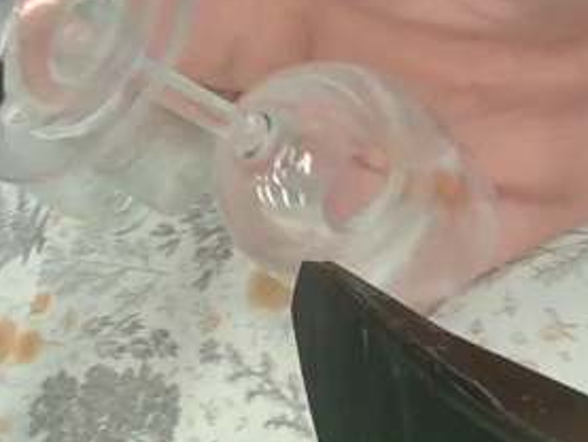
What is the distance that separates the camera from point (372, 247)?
26.3cm

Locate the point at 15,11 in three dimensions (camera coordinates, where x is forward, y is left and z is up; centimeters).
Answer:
(19.1, 6.0, 4.5)

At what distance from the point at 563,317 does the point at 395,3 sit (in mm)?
187

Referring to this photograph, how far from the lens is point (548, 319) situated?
52.6 cm

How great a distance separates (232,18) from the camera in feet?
2.026

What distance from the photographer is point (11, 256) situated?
80.7 centimetres

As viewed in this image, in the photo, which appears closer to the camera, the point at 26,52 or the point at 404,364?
the point at 404,364

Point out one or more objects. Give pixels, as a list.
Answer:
- glass (200,128)

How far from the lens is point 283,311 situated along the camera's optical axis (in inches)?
24.41

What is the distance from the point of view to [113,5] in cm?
18.0

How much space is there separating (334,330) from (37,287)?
67.5cm

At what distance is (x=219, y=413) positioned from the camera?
615 mm

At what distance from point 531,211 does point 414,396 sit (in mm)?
434

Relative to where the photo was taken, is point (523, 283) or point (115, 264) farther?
point (115, 264)

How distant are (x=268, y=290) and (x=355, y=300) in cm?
51.0

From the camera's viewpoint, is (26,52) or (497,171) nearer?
(26,52)

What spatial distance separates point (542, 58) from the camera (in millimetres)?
517

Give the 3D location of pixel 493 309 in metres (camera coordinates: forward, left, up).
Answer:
(0.546, -0.106, -0.048)
